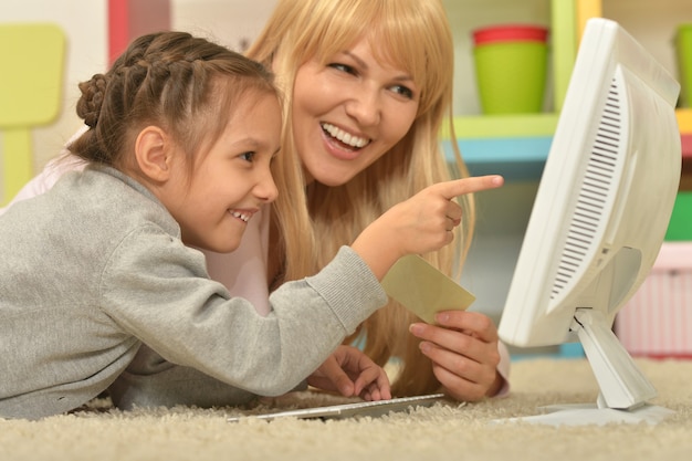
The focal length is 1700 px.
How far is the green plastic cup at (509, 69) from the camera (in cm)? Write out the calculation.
Endpoints: (508, 24), (508, 114)
Actual span: about 12.9 cm
Span in the image = 114 - 24 = 90 px
Depth = focal length * actual span / span in the image = 1700 * 12.9 / 90 = 243.7 cm
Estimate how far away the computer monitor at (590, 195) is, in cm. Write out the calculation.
Endpoints: (602, 17), (579, 423)
Actual span: about 34.3 cm
Span in the image = sqrt((602 - 579)^2 + (423 - 17)^2) = 407 px
Depth = focal length * actual span / span in the image = 1700 * 34.3 / 407 = 143.3 cm
